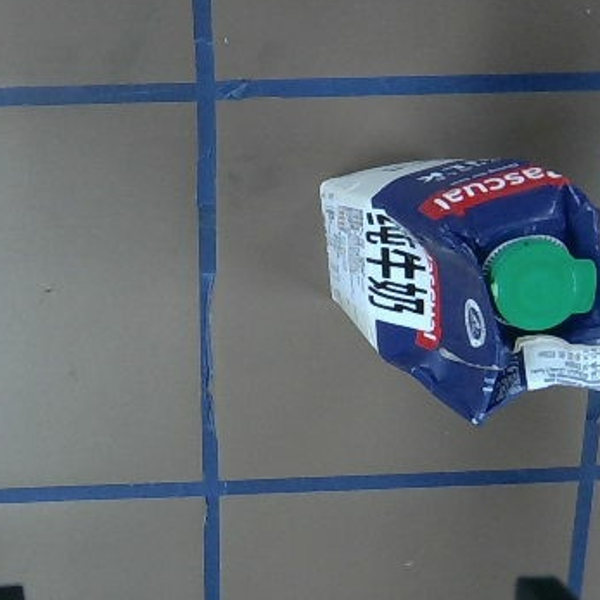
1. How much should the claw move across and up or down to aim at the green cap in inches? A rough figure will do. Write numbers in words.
right by four inches; up by two inches
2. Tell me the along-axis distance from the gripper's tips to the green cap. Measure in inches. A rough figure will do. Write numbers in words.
five inches
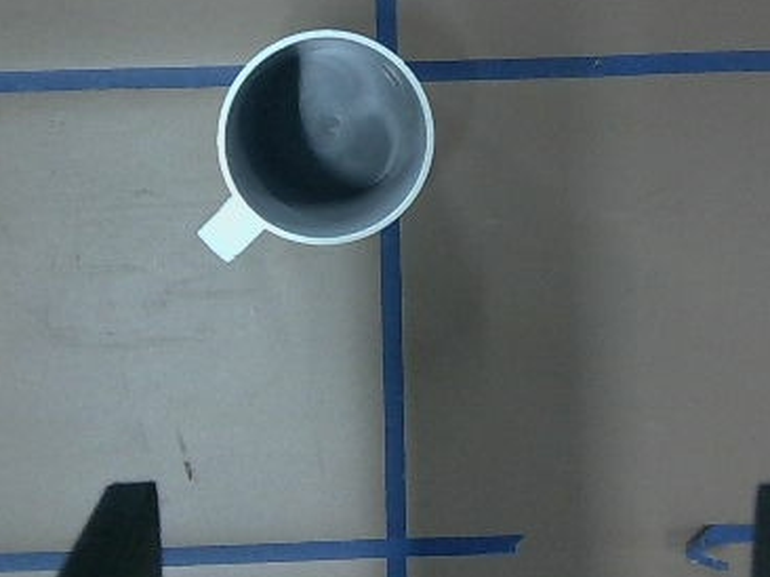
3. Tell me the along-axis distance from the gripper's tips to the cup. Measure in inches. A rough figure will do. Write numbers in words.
twelve inches
